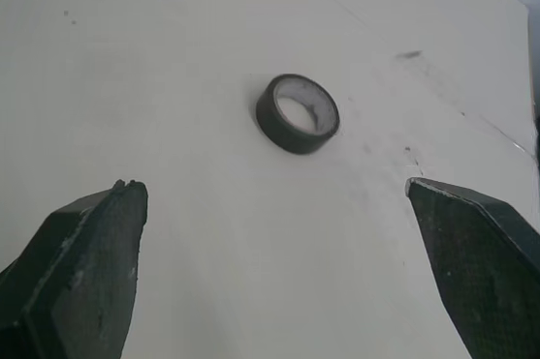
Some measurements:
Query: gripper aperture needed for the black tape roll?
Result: approximately 46 mm
